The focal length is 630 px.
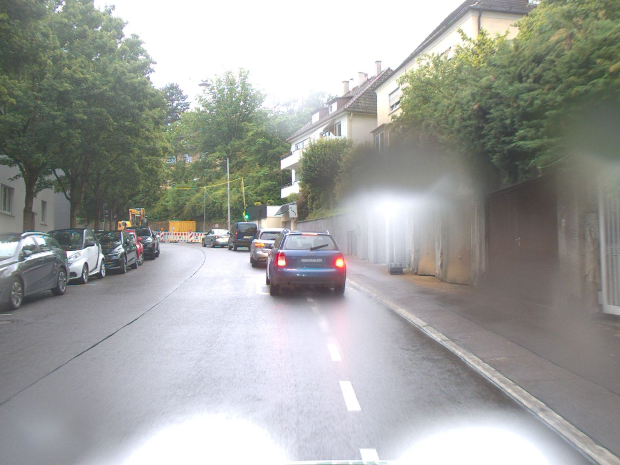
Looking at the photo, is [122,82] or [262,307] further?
[122,82]

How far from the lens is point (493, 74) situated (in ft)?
33.2

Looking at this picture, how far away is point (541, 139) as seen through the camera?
892 centimetres

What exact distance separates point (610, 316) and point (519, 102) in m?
3.31

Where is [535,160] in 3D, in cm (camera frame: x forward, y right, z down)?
(902, 330, -100)

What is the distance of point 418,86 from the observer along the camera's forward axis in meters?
14.4

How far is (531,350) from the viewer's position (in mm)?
7525

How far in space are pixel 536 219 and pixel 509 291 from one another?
1.95 m

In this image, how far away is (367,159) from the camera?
120 ft

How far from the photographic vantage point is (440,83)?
46.7 ft

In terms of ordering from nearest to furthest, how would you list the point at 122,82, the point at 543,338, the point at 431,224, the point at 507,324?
the point at 543,338
the point at 507,324
the point at 431,224
the point at 122,82

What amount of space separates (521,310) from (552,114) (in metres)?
3.36

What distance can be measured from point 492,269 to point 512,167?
12.7 feet

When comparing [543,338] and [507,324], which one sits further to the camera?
[507,324]

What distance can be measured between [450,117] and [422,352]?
5.79 metres

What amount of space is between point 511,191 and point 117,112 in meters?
14.3

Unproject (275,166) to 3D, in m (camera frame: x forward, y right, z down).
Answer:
(70.86, -3.90, -7.12)

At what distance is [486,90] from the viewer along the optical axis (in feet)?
34.3

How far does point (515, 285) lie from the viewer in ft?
40.0

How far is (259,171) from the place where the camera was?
2688 inches

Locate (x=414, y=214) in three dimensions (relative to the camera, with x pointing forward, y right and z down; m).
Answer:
(20.32, 3.40, -0.57)

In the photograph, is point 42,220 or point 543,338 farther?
point 42,220

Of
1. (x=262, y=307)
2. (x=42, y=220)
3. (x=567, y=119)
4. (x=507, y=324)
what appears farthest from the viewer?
(x=42, y=220)
